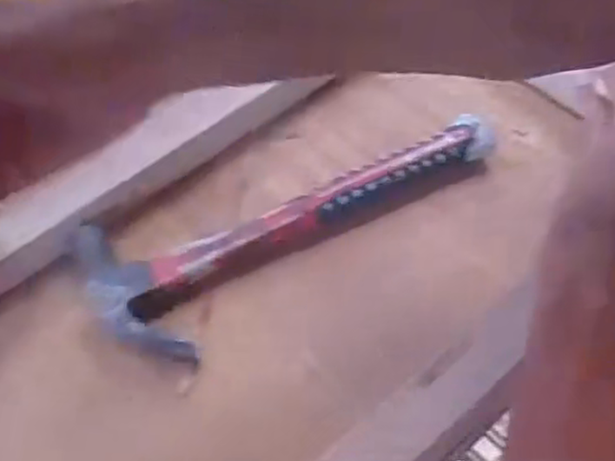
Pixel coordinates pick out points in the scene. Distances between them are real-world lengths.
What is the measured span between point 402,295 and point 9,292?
28.3cm

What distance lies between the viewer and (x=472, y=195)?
551 millimetres

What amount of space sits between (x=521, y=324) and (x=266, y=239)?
191 mm

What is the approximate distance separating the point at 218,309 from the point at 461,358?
17.7cm

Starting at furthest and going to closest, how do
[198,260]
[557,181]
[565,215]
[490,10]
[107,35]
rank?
[557,181]
[198,260]
[565,215]
[490,10]
[107,35]

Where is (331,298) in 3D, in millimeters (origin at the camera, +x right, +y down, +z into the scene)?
(17, 49, 494)

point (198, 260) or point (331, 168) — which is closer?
point (198, 260)

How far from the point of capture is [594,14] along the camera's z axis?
0.347 meters

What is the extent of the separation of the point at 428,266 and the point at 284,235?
0.109 meters

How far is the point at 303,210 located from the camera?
1.681ft

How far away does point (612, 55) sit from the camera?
0.362 m

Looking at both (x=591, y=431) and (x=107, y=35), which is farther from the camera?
(x=591, y=431)

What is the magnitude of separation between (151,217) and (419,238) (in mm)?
214

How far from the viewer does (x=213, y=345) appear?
483 millimetres

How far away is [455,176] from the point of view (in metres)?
0.556

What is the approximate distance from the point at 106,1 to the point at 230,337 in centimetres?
27.4

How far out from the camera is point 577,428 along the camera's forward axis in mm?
347

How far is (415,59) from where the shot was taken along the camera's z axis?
1.135 feet

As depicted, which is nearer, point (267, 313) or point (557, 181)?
point (267, 313)

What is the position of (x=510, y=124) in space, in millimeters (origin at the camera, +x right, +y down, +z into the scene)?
(172, -90, 583)

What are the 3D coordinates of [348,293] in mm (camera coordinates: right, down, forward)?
(30, 45, 494)

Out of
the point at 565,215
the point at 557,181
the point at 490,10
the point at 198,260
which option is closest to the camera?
the point at 490,10

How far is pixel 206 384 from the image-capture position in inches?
18.53
